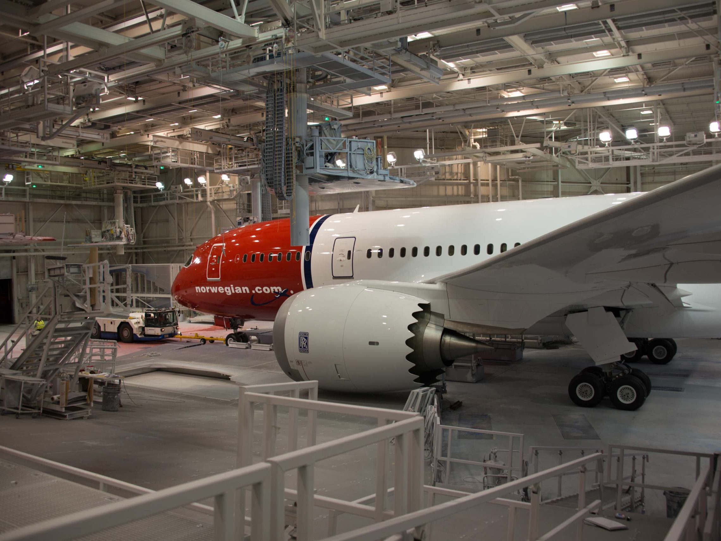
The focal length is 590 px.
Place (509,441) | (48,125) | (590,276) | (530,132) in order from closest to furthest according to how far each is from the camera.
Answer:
(509,441)
(590,276)
(48,125)
(530,132)

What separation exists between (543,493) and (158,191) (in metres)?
34.1

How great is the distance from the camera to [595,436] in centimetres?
846

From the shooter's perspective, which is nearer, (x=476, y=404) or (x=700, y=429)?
(x=700, y=429)

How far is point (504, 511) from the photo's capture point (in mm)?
5581

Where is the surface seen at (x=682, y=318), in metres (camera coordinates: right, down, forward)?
(5.87, 0.88, 10.64)

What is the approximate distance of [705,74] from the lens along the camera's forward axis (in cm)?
1699

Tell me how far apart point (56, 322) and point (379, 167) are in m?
7.29

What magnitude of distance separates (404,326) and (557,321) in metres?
3.51

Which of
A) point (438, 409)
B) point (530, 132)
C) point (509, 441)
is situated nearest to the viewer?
point (509, 441)

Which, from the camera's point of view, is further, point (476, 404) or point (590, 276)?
point (476, 404)

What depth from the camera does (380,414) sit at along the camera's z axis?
339cm

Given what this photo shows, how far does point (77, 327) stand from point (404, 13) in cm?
795

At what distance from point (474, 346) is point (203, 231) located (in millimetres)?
27575

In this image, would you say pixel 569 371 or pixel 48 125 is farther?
pixel 48 125

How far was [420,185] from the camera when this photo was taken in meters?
27.6

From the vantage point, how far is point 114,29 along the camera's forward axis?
1390 cm

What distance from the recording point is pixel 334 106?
54.1 feet

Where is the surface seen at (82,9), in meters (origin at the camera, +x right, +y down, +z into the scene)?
(-5.21, -4.89, 11.11)

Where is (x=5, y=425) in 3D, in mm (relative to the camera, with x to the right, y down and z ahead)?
(-5620, 2448, 9401)

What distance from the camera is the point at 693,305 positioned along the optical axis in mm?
10603

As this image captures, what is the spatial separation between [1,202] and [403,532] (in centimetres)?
3329

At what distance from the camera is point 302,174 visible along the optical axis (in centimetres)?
1227
